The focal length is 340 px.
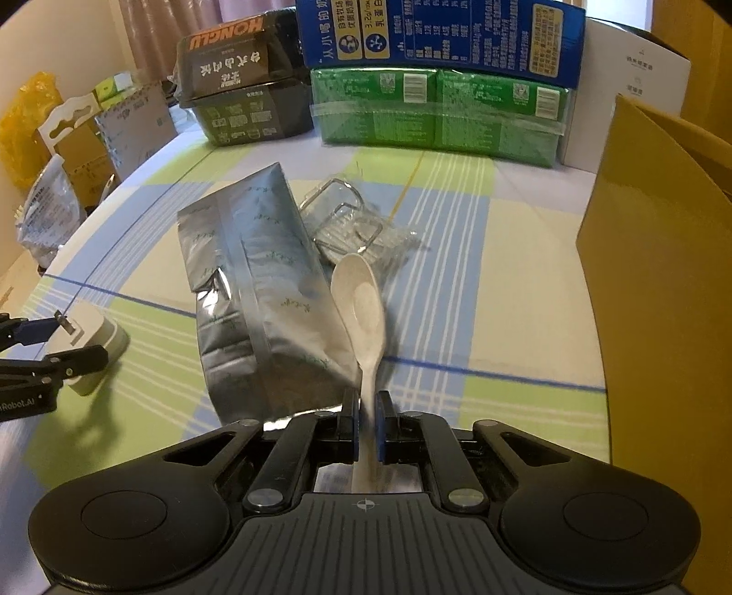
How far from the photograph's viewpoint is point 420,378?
7.23 inches

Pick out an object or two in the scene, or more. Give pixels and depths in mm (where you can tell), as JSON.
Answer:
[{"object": "spoon", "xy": [361, 311], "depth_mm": 189}, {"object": "brown cardboard box", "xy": [663, 274]}, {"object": "foil bag", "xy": [256, 293], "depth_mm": 174}]

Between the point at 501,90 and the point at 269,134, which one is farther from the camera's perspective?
the point at 269,134

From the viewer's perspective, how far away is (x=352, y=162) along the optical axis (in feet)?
1.10

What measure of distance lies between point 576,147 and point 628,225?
0.21m

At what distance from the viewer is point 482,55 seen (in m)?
0.24

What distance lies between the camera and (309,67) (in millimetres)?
296

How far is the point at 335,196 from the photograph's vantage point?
237 mm

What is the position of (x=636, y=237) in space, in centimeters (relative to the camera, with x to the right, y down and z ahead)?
(14.5, -4.2, 13.6)

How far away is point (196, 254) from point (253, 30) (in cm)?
29.9

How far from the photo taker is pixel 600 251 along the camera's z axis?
0.615 feet

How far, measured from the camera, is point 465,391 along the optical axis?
17.6 centimetres

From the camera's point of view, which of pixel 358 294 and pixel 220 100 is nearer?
pixel 358 294

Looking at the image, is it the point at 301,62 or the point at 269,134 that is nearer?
the point at 301,62

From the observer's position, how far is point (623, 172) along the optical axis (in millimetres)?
146

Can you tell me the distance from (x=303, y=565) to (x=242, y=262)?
16.4 cm

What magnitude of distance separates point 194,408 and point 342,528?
6.54 inches

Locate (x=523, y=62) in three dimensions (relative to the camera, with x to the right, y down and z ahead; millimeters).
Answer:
(149, -238, 230)
